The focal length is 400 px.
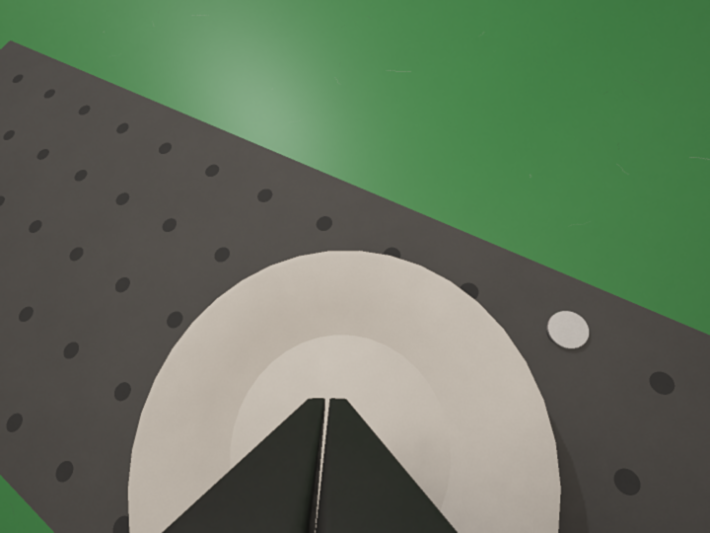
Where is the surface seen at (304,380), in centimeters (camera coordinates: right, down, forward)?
(-2.5, 5.6, 19.9)

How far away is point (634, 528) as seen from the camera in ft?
0.522

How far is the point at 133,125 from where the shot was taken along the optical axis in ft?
0.968

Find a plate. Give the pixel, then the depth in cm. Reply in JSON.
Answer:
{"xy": [369, 357], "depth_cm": 19.8}

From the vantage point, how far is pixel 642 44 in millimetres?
248

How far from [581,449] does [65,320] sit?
0.282 m

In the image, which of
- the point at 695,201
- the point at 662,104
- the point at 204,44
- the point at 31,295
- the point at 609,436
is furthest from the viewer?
the point at 204,44

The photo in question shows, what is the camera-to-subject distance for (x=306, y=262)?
8.09 inches

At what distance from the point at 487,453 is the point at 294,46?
29.3 centimetres

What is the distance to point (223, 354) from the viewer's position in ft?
0.663

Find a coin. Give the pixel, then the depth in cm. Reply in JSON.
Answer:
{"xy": [568, 330], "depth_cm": 19.0}

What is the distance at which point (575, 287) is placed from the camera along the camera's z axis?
0.199m

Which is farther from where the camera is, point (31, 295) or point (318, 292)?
point (31, 295)

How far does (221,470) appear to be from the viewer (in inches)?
7.40

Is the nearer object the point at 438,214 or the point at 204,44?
the point at 438,214

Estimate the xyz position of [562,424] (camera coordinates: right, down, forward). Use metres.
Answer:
(0.091, 0.070, 0.177)

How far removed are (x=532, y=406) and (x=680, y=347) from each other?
0.079 meters

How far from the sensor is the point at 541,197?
220 mm

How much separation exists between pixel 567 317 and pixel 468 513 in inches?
3.87
